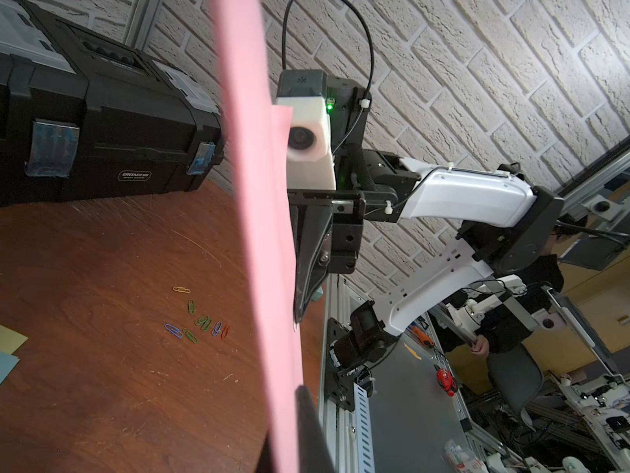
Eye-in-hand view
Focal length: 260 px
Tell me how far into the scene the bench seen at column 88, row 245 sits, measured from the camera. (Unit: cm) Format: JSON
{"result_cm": 36}

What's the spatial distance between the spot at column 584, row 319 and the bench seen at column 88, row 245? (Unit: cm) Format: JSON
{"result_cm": 91}

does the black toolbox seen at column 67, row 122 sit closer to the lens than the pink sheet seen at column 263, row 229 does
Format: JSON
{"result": false}

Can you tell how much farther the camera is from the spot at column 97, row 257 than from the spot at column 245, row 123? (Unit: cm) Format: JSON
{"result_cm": 32}

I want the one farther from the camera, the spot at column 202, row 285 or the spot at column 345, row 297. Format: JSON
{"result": "spot at column 345, row 297"}

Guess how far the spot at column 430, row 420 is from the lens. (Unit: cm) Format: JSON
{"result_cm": 66}

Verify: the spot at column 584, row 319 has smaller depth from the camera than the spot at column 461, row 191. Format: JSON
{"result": false}

